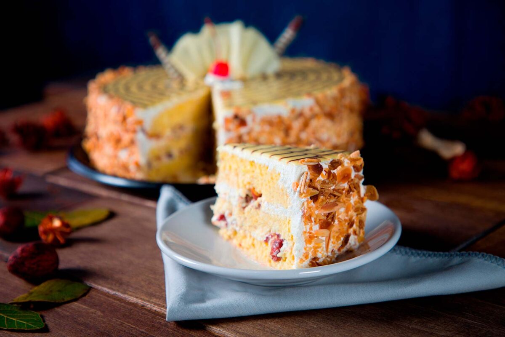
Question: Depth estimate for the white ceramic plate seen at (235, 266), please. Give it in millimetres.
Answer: Close to 514 mm.

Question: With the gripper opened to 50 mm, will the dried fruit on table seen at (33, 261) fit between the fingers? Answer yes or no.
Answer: Yes

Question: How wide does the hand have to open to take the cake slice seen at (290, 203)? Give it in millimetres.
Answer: 78 mm

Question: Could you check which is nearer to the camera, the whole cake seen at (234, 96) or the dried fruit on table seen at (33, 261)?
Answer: The dried fruit on table is in front.

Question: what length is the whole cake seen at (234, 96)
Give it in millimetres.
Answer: I'd put the whole cake seen at (234, 96) at 263 mm.

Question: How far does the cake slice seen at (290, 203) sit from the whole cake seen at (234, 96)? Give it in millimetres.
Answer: They're about 235 mm apart.

